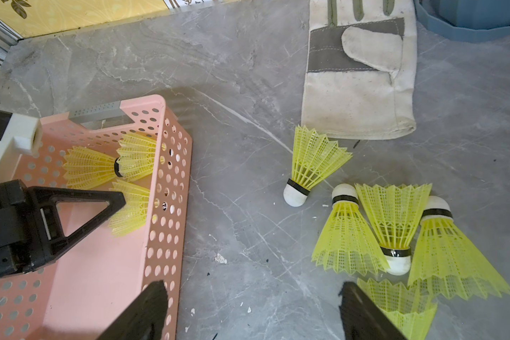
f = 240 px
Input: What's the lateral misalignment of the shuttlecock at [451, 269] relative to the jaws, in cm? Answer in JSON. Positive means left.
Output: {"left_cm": -15.4}
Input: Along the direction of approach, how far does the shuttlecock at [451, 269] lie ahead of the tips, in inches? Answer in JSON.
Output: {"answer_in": 2.6}
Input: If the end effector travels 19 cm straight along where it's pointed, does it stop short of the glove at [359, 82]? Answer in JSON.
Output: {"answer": true}
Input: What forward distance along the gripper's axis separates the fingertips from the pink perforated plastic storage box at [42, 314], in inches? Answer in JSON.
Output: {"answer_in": 5.0}
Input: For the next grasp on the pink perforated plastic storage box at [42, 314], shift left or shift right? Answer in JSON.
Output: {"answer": "left"}
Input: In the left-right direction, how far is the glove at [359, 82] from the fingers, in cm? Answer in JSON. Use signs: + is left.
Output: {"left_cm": -14.1}
